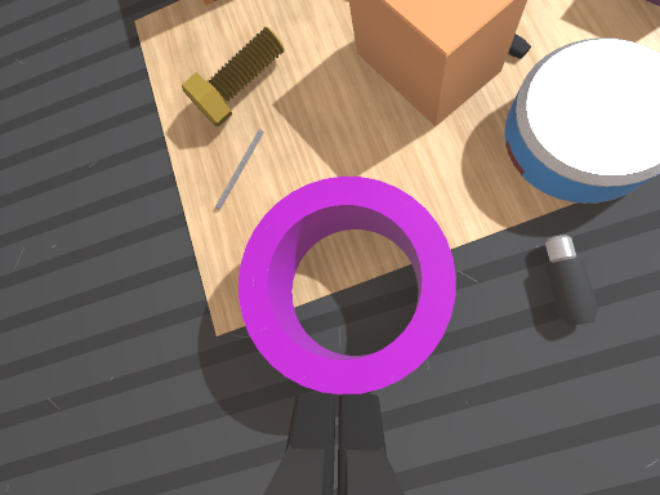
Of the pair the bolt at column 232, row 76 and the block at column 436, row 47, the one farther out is the bolt.
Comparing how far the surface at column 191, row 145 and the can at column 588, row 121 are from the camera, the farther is the surface at column 191, row 145.
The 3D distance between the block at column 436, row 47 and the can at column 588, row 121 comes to 8.8 centimeters.
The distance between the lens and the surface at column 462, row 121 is 25.7 centimeters.
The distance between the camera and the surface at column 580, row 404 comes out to 21.4 centimeters.
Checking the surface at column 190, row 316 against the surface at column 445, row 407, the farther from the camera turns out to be the surface at column 190, row 316.
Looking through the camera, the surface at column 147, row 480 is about 24.3 centimeters away.
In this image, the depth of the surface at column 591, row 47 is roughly 21.7 centimeters.
